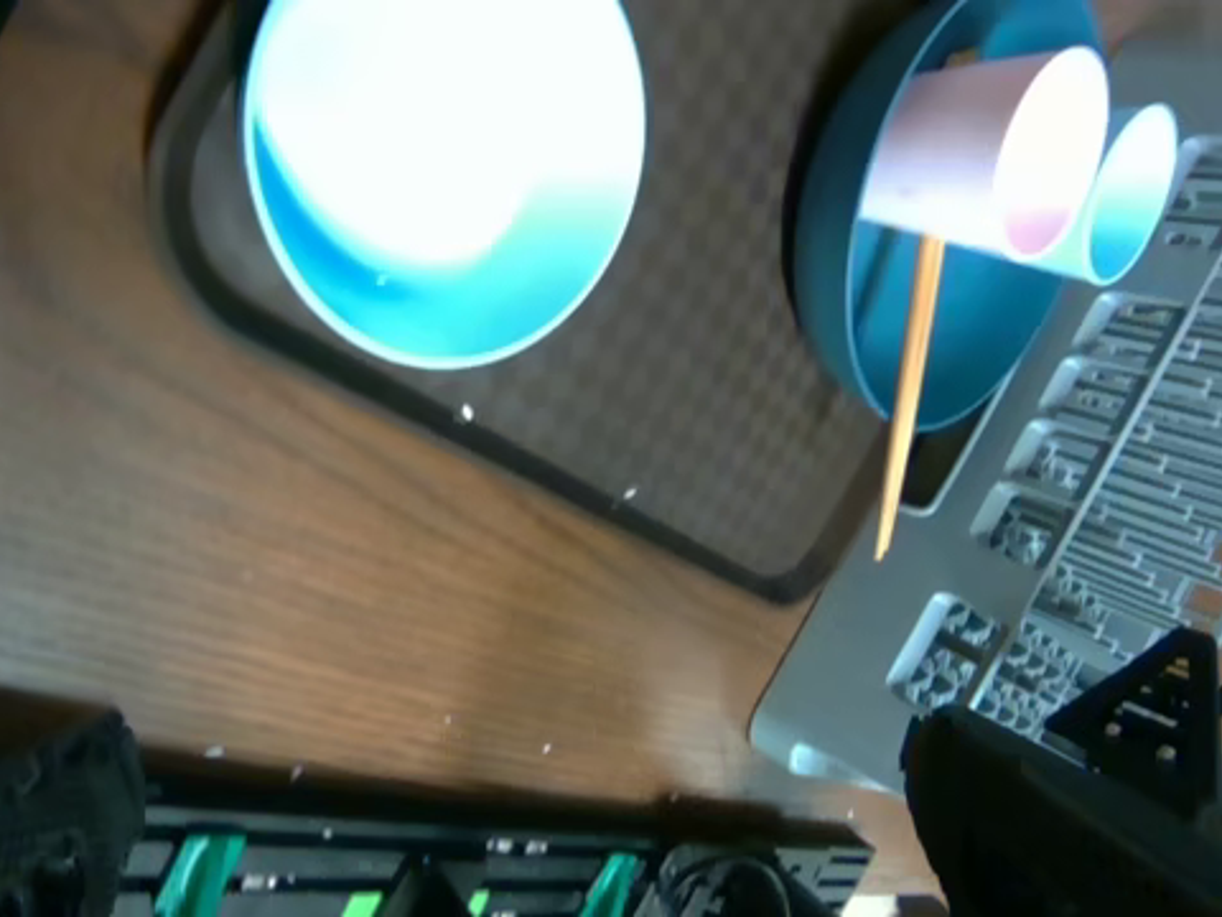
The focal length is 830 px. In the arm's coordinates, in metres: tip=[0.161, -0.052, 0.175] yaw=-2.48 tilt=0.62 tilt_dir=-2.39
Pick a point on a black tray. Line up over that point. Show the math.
Black tray: at (673, 416)
Spot straight below the gripper: (140, 364)
Gap right in the picture ≈ 0.212 m
Gap up in the picture ≈ -0.056 m
Picture right, in the arm's axes = (cos(yaw), sin(yaw)) = (cos(-2.48), sin(-2.48)) = (-0.789, -0.614)
Picture up, in the arm's axes = (-sin(yaw), cos(yaw)) = (0.614, -0.789)
Move = gap right × picture right + gap up × picture up = 0.212 × (-0.789, -0.614) + (-0.056) × (0.614, -0.789) = (-0.202, -0.086) m
Goal = tip + move = (0.161, -0.052) + (-0.202, -0.086) = (-0.041, -0.138) m
Distance to move = √((-0.202)² + (-0.086)²) = 0.220 m
Already lined up (within 0.02 m)? 0.220 ≥ 0.02, so no
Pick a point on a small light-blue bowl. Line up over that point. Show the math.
Small light-blue bowl: at (451, 317)
Spot straight below the gripper: (140, 364)
Gap right in the picture ≈ 0.086 m
Gap up in the picture ≈ 0.009 m
Picture right, in the arm's axes = (cos(yaw), sin(yaw)) = (cos(-2.48), sin(-2.48)) = (-0.789, -0.614)
Picture up, in the arm's axes = (-sin(yaw), cos(yaw)) = (0.614, -0.789)
Move = gap right × picture right + gap up × picture up = 0.086 × (-0.789, -0.614) + 0.009 × (0.614, -0.789) = (-0.062, -0.060) m
Goal = tip + move = (0.161, -0.052) + (-0.062, -0.060) = (0.099, -0.112) m
Distance to move = √((-0.062)² + (-0.060)²) = 0.086 m
Already lined up (within 0.02 m)? 0.086 ≥ 0.02, so no
